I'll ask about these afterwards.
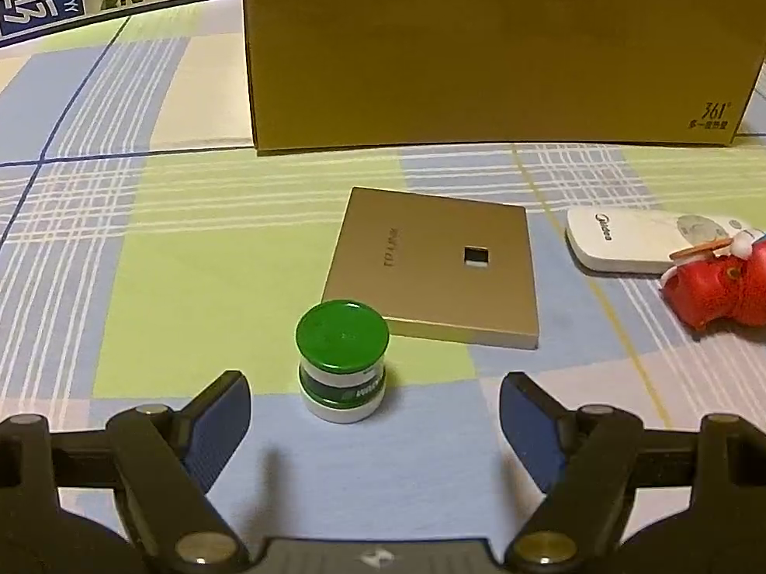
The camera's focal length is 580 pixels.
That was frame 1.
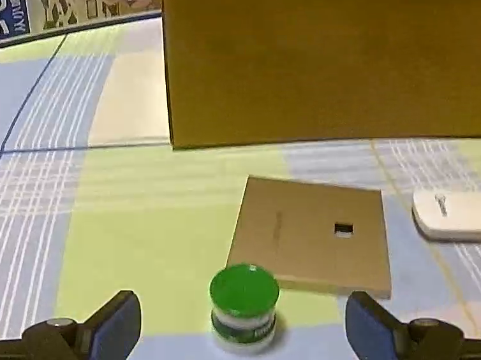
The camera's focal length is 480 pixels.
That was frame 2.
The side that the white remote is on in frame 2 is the right.
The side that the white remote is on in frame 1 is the right.
